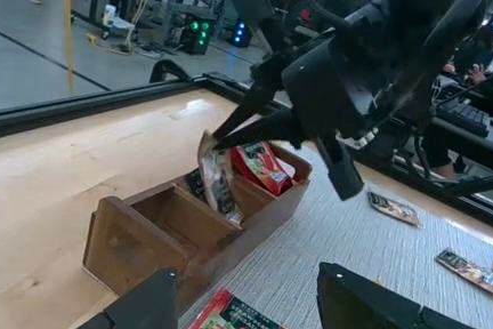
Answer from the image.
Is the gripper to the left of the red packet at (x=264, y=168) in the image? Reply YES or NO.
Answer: YES
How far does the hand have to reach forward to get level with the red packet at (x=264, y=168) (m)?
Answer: 0.273 m ahead.
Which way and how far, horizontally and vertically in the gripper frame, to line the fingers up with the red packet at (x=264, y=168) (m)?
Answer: Go 0.043 m to the right and 0.034 m down.
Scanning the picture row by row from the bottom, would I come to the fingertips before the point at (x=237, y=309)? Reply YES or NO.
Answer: NO.
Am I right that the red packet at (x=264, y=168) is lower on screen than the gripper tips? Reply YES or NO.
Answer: NO.
